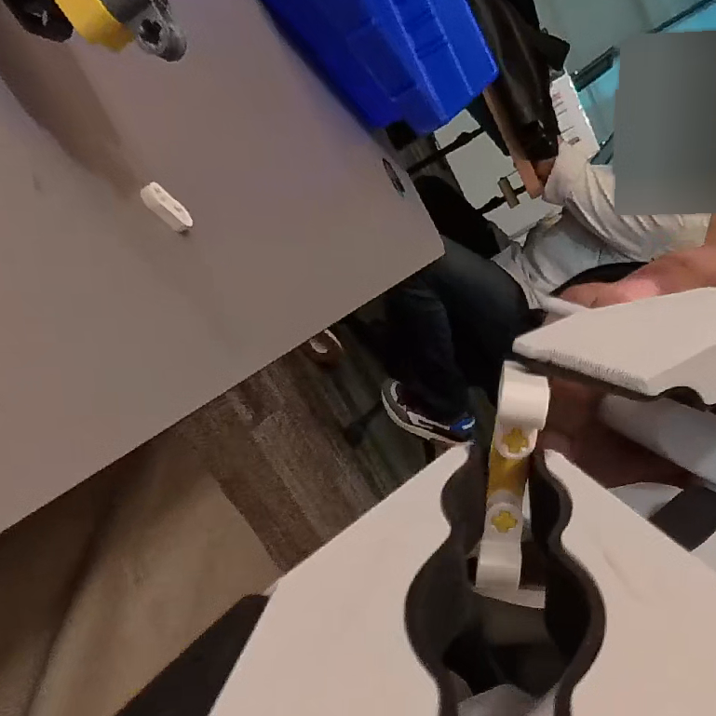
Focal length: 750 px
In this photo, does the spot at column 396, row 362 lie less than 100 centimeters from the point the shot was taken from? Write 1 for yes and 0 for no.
0
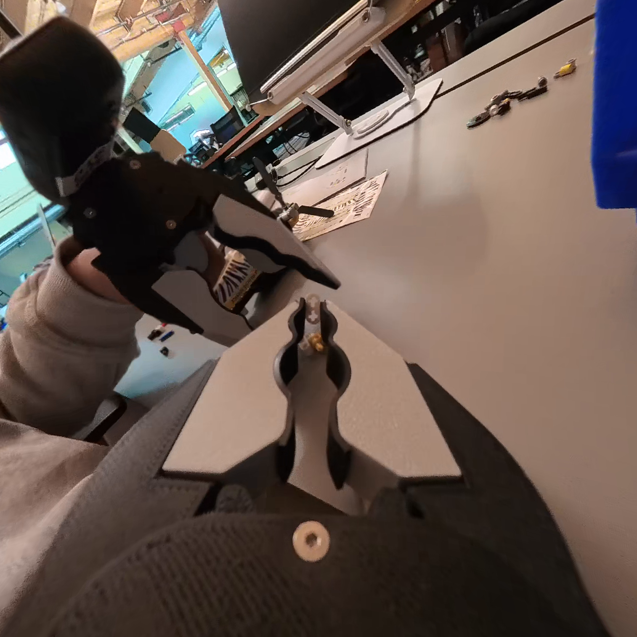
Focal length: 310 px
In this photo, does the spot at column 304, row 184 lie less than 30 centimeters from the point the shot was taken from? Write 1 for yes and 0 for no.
0
